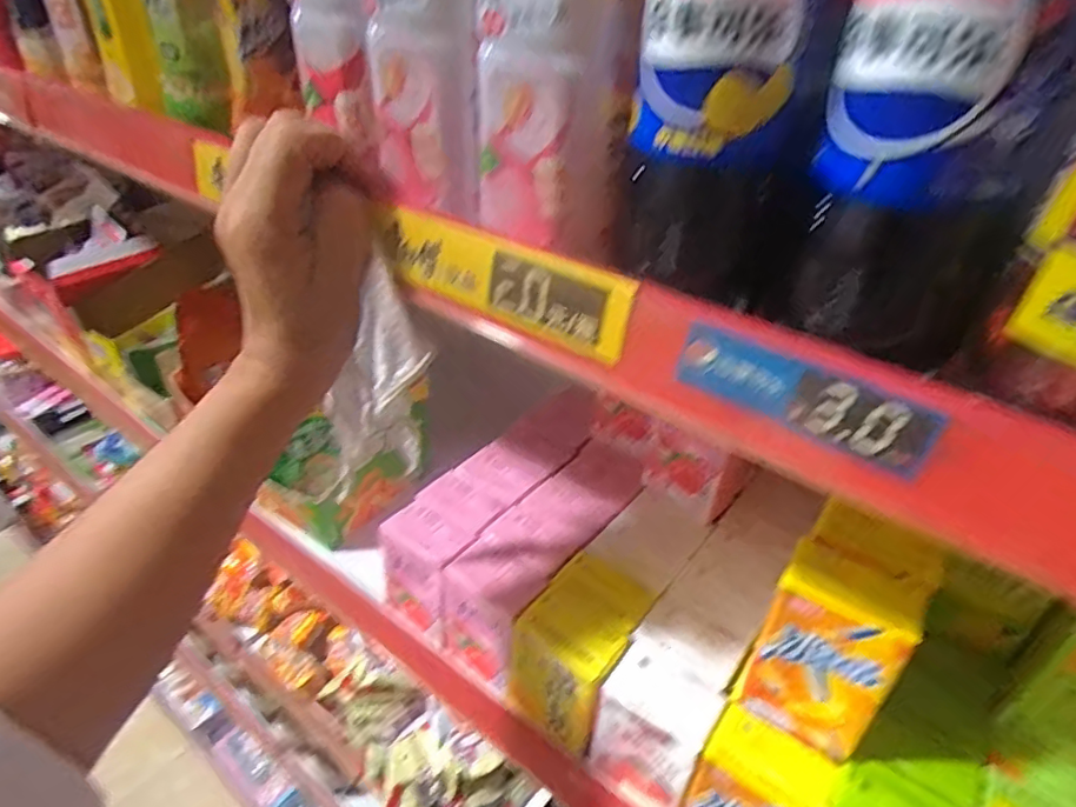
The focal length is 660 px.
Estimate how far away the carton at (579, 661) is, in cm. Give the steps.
Edges: (610, 562), (536, 726)
Real span ≈ 12.6 cm
Span in pixels = sqrt((610 - 536)^2 + (726 - 562)^2) = 180 px
Depth = focal length * real span / span in pixels = 660 * 12.6 / 180 = 46.2 cm
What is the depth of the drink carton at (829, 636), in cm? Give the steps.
Edges: (873, 568), (783, 730)
Real span ≈ 10.1 cm
Span in pixels = sqrt((873 - 783)^2 + (730 - 568)^2) = 185 px
Depth = focal length * real span / span in pixels = 660 * 10.1 / 185 = 36.0 cm
